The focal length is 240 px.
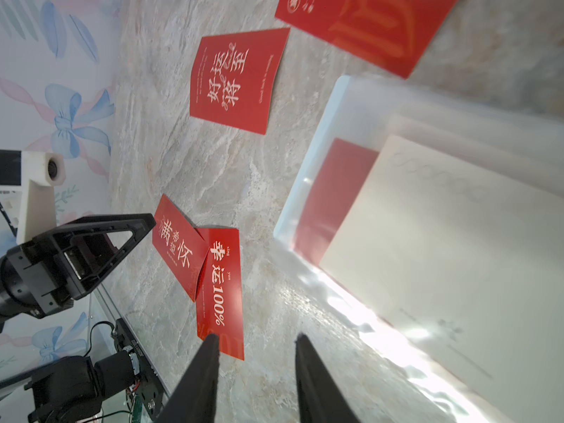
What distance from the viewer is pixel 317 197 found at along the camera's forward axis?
0.19 meters

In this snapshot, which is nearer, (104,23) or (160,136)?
(160,136)

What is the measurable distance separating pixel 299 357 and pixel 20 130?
0.65 meters

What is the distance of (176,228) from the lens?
1.102 feet

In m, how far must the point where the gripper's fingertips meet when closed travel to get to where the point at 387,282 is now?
0.10

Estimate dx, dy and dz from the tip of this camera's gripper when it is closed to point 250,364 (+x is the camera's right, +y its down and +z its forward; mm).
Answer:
(-28, 110, 170)

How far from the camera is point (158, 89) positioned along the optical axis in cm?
36.7

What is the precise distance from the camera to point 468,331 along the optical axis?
0.14 metres

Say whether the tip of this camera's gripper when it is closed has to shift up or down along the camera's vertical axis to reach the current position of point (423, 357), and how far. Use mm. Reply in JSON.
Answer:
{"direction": "down", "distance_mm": 32}

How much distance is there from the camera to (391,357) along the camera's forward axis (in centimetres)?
18.2

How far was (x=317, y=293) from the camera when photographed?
8.50 inches

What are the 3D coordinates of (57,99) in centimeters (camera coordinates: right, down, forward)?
(-47.1, -21.8, 45.4)

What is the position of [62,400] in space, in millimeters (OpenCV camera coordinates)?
(-327, 265, 323)

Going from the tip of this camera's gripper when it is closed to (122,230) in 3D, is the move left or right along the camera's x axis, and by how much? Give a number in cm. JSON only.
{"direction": "left", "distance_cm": 15.4}

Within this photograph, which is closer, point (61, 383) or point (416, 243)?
point (416, 243)

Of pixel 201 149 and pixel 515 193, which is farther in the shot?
pixel 201 149

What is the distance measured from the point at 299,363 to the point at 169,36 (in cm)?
43.2

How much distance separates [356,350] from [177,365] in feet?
0.99

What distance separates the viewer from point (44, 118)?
1.460 ft

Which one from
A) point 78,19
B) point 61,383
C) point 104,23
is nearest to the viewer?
point 61,383

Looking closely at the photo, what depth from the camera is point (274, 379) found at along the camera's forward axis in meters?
0.25

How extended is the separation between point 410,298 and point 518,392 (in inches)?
2.24

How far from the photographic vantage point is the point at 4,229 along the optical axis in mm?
438

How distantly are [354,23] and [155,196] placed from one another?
35.2 centimetres

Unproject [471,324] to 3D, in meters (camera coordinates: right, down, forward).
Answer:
(0.102, 0.057, 0.138)

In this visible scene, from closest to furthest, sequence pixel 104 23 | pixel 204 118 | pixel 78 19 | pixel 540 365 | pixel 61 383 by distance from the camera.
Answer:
pixel 540 365 → pixel 204 118 → pixel 61 383 → pixel 78 19 → pixel 104 23

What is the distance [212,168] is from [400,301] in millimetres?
237
